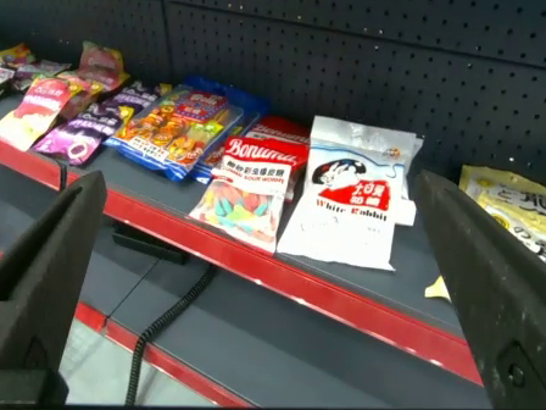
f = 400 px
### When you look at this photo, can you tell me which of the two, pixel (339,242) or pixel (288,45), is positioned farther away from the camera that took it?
Pixel (288,45)

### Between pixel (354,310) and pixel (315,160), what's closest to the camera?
Pixel (354,310)

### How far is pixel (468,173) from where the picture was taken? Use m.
0.621 metres

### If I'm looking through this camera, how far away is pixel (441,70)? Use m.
0.577 metres

